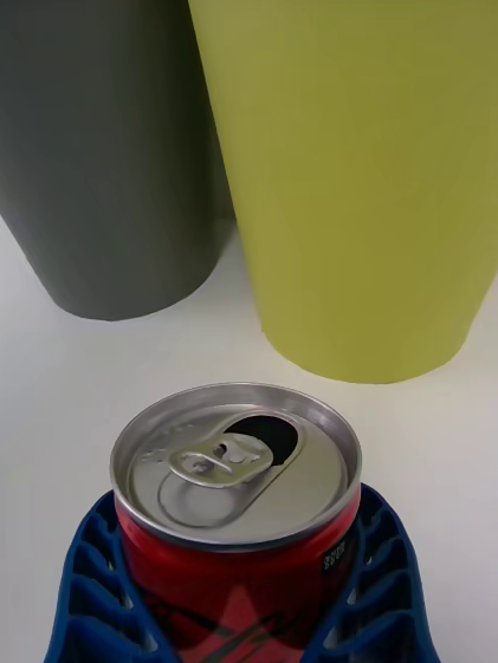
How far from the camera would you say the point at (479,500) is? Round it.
24 centimetres
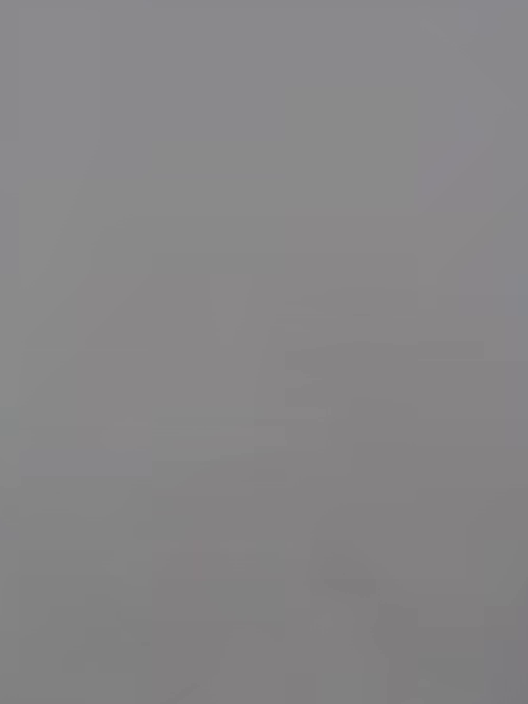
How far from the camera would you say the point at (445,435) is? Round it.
22 centimetres
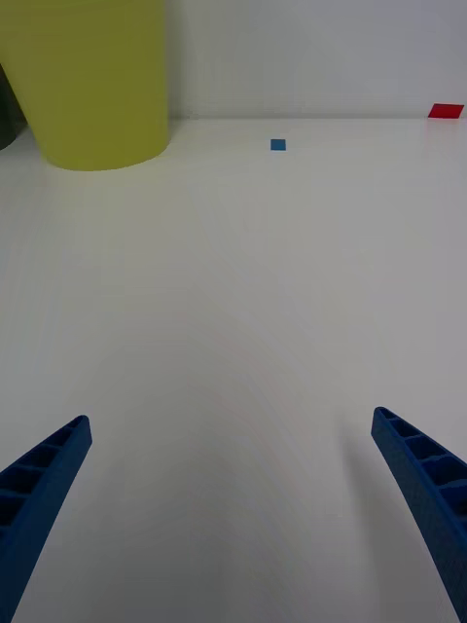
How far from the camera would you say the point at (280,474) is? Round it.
18 centimetres
